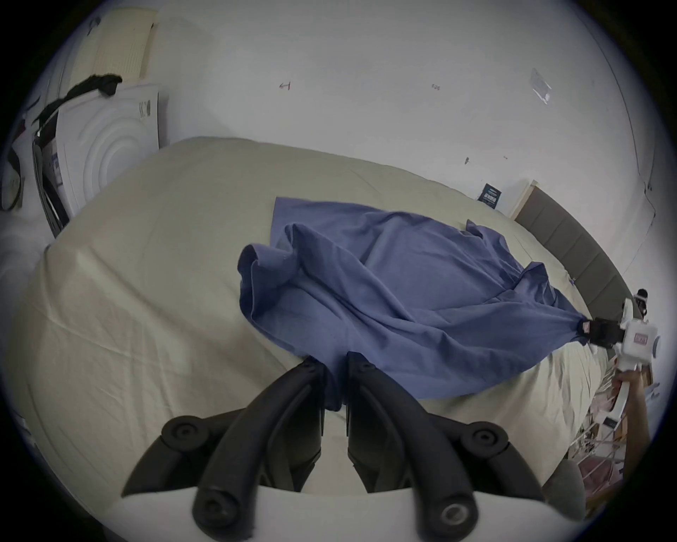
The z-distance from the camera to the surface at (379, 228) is 330 millimeters.
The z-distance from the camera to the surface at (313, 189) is 421 millimeters.
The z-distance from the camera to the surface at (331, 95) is 632 millimeters.
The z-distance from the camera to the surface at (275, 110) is 659 millimeters.
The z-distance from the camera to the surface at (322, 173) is 510 millimeters.
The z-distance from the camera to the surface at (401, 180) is 671 millimeters.
